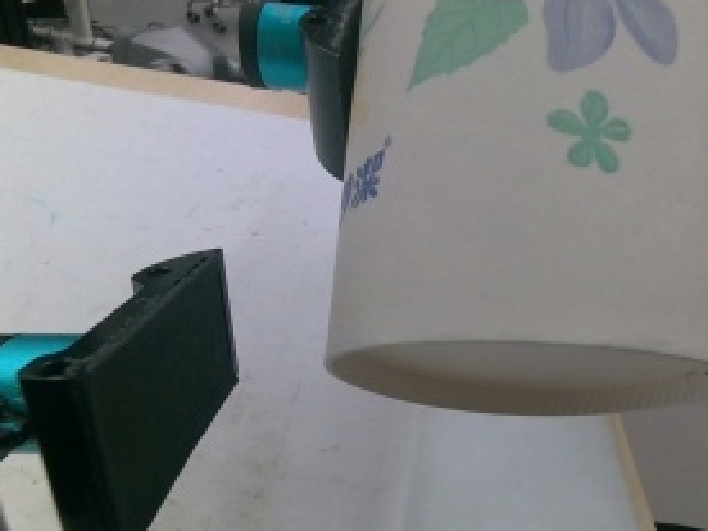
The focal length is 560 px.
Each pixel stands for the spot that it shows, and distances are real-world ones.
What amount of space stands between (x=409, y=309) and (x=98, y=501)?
4.2cm

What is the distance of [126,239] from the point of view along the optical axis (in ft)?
1.085

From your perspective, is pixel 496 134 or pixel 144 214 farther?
pixel 144 214

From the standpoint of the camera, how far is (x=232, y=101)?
21.02 inches

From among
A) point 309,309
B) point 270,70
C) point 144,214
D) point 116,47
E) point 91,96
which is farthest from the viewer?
point 116,47

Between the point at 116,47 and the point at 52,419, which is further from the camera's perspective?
the point at 116,47

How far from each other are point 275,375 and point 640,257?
20.6cm

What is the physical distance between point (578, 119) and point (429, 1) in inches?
1.11

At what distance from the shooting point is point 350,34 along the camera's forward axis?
9.8cm

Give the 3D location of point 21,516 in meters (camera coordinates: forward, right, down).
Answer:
(0.196, -0.107, 0.082)

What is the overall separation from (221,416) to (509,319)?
18.9cm

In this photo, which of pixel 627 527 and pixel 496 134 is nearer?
pixel 496 134

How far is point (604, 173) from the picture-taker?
2.66 inches

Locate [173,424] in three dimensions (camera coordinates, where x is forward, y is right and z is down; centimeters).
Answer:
(8.1, -2.5, 2.2)

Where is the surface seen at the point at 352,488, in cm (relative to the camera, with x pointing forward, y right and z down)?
(21.1, 0.0, 8.4)

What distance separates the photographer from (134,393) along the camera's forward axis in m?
0.073

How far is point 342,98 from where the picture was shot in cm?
10.0

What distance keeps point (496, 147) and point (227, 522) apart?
0.175m

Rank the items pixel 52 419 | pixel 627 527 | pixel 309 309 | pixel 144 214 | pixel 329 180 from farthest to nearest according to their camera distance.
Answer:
pixel 329 180 > pixel 144 214 > pixel 309 309 > pixel 627 527 > pixel 52 419

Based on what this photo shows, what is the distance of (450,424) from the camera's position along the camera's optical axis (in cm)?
23.8

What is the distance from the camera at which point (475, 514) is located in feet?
0.670

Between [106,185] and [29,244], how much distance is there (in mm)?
72

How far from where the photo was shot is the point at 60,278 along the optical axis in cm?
29.8
